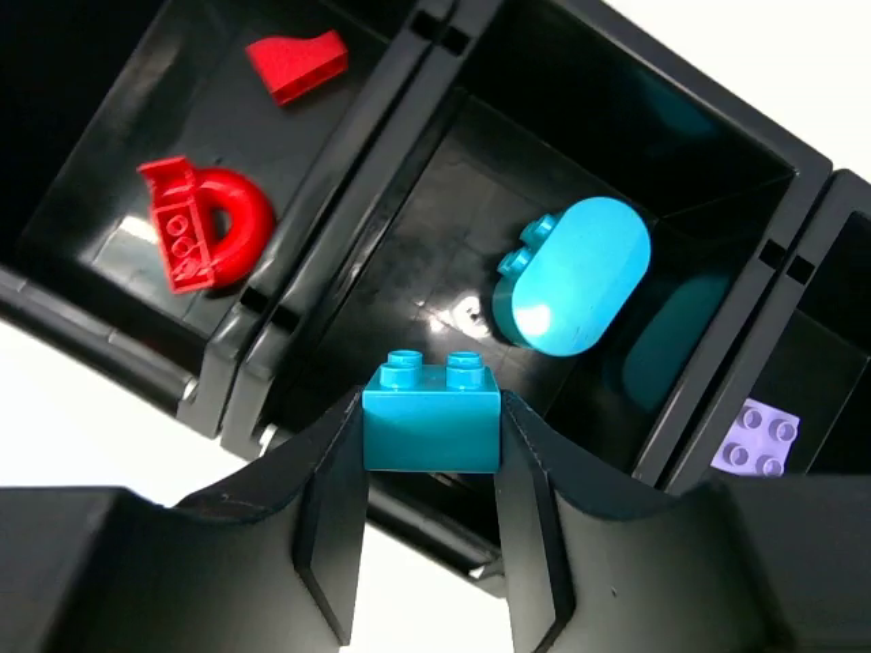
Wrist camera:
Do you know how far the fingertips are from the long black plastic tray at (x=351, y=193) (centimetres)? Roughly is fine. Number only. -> 6
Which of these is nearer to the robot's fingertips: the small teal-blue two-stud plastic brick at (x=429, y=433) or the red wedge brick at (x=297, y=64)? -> small teal-blue two-stud plastic brick
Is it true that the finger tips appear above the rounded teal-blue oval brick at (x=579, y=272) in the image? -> no
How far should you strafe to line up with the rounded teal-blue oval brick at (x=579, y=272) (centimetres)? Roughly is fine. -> 5 right
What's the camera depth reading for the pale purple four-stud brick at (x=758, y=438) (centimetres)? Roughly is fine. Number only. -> 22
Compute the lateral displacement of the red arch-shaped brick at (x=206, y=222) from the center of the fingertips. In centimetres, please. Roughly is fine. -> 8 left
